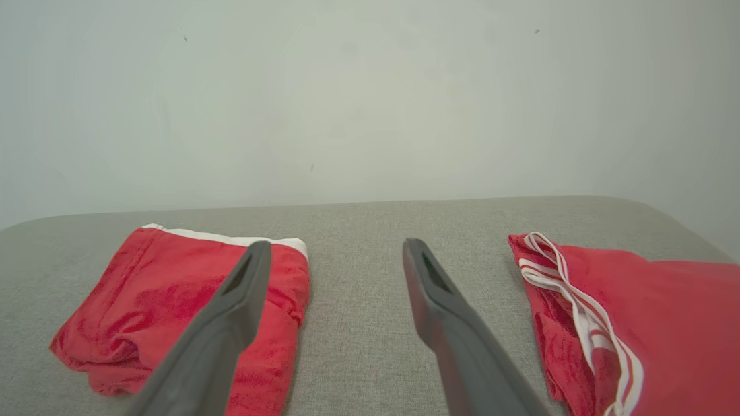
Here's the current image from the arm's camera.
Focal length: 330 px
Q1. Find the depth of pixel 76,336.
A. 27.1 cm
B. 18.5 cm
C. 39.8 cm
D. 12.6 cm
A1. B

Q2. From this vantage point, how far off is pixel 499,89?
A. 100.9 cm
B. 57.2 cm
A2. B

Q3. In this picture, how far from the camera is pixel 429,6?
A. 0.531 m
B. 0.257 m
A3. A

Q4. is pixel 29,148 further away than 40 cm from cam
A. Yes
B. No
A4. A

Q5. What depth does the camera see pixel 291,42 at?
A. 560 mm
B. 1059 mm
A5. A

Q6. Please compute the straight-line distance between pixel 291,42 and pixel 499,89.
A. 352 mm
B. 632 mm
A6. A

